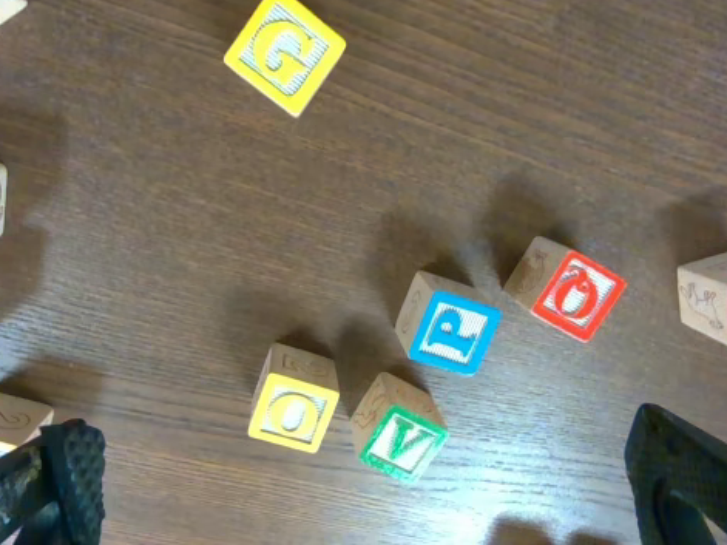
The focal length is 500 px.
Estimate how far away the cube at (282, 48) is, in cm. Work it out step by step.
True size ≈ 3.0 cm
Endpoints: (248, 23), (324, 80)
Size in pixels = √((324 - 248)² + (80 - 23)²) = 95 px
Distance from the camera = focal length × true size / size in pixels = 500 × 3.0 / 95 = 15.8 cm
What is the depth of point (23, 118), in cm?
19.4
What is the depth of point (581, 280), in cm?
19.9
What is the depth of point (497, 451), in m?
0.253
